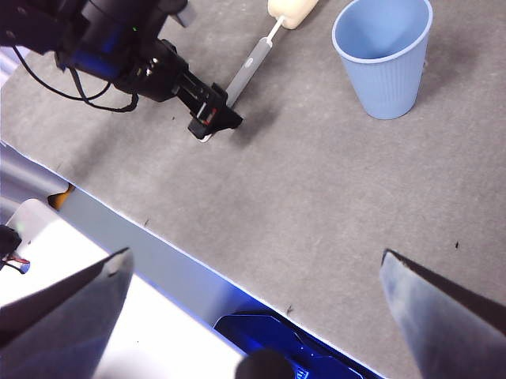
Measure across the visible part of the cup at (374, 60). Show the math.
Physical span ~ 7.3 cm
Opposite edges: (341, 60), (424, 60)
Span in the image = 424 - 341 = 83 px
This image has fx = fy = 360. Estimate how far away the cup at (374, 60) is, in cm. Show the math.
Depth = focal length * physical span / span in the image = 360 * 7.3 / 83 = 31.7 cm
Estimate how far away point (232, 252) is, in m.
0.39
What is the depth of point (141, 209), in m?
0.46
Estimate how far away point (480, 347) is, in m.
0.08
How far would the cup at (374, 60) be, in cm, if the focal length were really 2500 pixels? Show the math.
Depth = focal length * physical span / span in the image = 2500 * 7.3 / 83 = 219.9 cm
